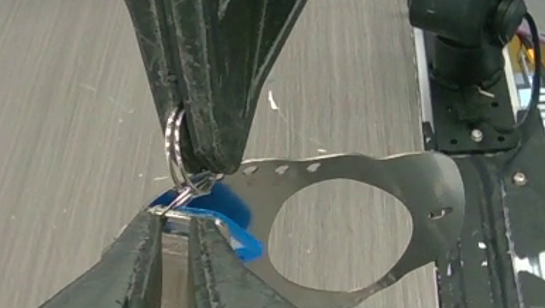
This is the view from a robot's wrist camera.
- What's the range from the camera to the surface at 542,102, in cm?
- Approximately 61.7 cm
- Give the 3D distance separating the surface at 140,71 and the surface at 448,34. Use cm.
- Approximately 36.8 cm
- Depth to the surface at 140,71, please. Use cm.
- Approximately 74.7 cm
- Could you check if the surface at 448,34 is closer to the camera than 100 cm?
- Yes
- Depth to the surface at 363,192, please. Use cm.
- Approximately 59.2 cm
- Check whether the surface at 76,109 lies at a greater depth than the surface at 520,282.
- Yes
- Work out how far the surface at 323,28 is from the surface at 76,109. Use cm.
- Approximately 31.2 cm
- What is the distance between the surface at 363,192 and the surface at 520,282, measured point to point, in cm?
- Approximately 15.0 cm
